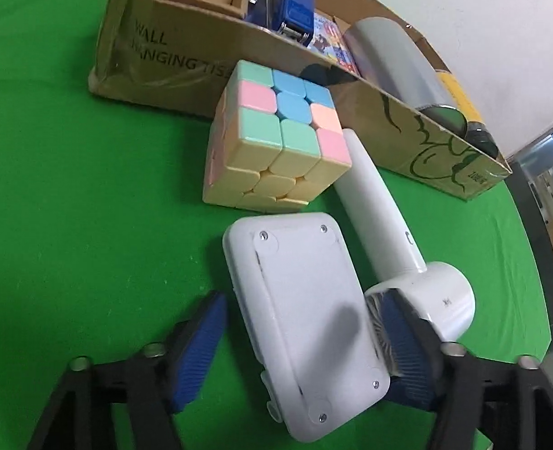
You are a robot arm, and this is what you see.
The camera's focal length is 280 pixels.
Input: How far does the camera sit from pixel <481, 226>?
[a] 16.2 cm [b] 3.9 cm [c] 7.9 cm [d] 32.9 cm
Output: d
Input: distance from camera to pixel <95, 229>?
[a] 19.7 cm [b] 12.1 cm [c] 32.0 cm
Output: b
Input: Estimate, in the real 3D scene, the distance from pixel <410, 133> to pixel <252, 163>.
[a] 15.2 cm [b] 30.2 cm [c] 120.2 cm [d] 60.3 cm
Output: a
